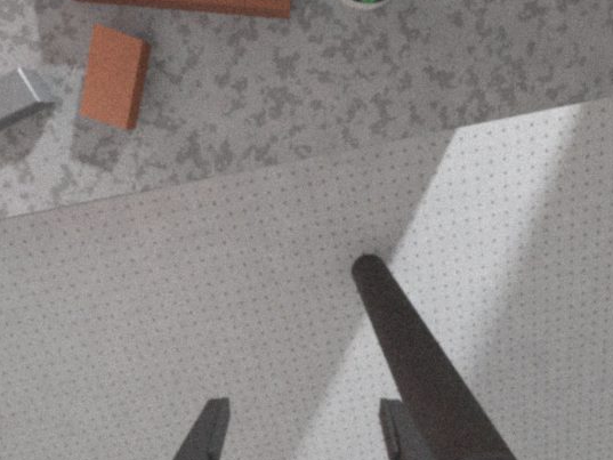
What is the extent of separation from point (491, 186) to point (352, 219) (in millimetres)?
346

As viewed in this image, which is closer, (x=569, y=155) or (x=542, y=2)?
(x=542, y=2)

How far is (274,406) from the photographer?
108.8 centimetres

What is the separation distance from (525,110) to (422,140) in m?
0.616

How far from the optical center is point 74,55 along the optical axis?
0.288m

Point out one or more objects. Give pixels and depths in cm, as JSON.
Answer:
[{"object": "block", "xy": [114, 78], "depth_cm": 27.5}]

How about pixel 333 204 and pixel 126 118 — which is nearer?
pixel 126 118

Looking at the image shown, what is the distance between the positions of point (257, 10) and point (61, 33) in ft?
0.468

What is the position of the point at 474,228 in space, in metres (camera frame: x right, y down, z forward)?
(0.421, -0.001, 0.970)

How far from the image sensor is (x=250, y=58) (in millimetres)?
293

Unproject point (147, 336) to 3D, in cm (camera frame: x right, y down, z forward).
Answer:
(-41.9, 28.1, 101.3)

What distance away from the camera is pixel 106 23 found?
0.929 feet

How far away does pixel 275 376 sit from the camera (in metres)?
1.061

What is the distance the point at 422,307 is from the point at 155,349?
72.2 centimetres

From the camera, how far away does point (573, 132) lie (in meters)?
0.918

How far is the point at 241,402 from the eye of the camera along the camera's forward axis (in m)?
1.079

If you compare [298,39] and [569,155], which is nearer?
[298,39]

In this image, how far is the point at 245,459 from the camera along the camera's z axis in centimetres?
113.4
